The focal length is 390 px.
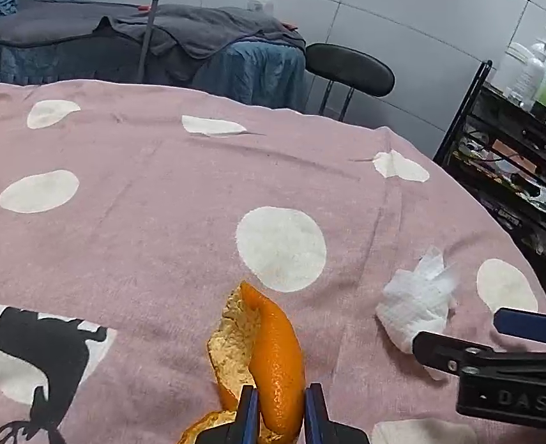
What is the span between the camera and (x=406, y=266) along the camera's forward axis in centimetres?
29.1

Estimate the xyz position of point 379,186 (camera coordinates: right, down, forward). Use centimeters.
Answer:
(9.6, -3.4, 34.8)

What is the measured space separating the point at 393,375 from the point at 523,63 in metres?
0.962

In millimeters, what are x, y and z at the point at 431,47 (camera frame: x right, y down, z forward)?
(533, -631, 1197)

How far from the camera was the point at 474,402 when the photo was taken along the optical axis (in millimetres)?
126

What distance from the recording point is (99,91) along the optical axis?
45.1cm

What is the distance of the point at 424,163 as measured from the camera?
43.1cm

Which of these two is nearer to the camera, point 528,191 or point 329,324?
point 329,324

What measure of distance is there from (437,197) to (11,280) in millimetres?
360

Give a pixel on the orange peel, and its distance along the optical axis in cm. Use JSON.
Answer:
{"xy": [278, 366], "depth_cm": 12.4}

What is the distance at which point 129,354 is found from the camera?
0.150 metres

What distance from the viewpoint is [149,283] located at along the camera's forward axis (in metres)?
0.215

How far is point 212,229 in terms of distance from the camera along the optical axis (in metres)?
0.271

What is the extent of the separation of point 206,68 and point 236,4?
2.517 ft

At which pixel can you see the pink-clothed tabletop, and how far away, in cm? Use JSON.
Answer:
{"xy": [91, 264], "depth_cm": 21.7}

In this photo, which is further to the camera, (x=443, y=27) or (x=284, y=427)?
(x=443, y=27)

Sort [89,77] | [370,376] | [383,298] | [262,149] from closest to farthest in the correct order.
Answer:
1. [370,376]
2. [383,298]
3. [262,149]
4. [89,77]

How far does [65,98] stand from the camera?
431 mm

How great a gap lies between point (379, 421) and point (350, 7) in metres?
1.420
